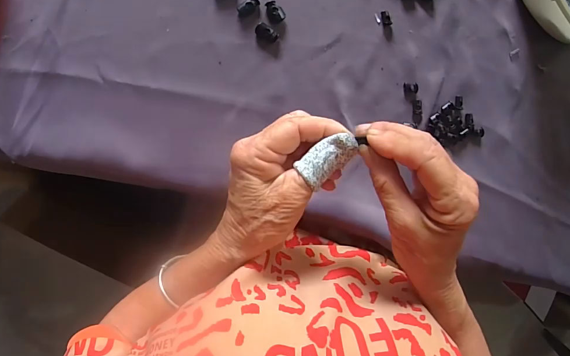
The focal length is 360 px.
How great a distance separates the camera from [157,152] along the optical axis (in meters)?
0.317

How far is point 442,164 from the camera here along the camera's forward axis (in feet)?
0.674

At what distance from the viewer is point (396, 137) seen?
0.218 metres

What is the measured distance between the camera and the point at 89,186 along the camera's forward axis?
56.5 cm

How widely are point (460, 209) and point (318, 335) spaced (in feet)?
0.394

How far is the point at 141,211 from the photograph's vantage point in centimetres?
55.8

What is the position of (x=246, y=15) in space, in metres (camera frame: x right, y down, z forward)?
(-0.027, -0.149, 0.301)

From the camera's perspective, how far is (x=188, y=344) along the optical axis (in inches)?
7.48

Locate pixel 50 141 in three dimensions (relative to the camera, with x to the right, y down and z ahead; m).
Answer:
(-0.231, -0.047, 0.305)

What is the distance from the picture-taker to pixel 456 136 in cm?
33.1

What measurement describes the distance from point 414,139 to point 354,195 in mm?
118

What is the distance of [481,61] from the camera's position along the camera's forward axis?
0.322 m

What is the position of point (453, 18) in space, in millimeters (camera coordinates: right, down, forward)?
(177, -166, 311)

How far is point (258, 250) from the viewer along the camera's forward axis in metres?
0.251
